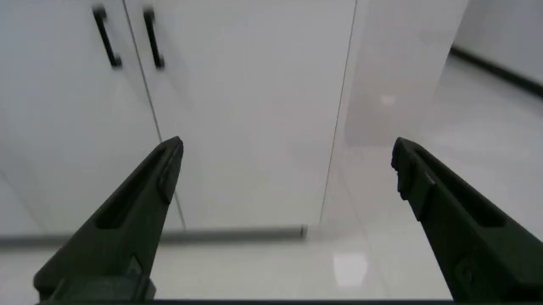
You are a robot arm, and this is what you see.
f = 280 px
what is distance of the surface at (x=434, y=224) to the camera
Roughly 9.1 cm.
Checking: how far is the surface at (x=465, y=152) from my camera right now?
Roughly 124.5 cm.
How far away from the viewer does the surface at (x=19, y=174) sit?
Roughly 65.1 cm.
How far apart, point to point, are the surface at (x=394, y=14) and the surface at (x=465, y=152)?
Roughly 70.2 cm.
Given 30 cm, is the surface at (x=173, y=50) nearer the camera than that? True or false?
False.
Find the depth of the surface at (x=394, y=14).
Roughly 102.6 cm.
